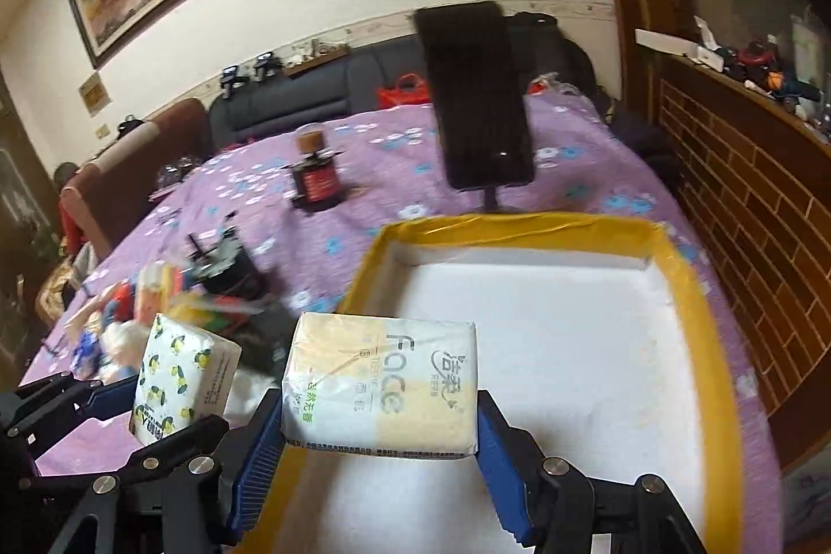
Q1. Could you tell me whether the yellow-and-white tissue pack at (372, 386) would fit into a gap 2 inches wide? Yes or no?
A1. no

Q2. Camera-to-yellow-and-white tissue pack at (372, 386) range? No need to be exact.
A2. approximately 4 inches

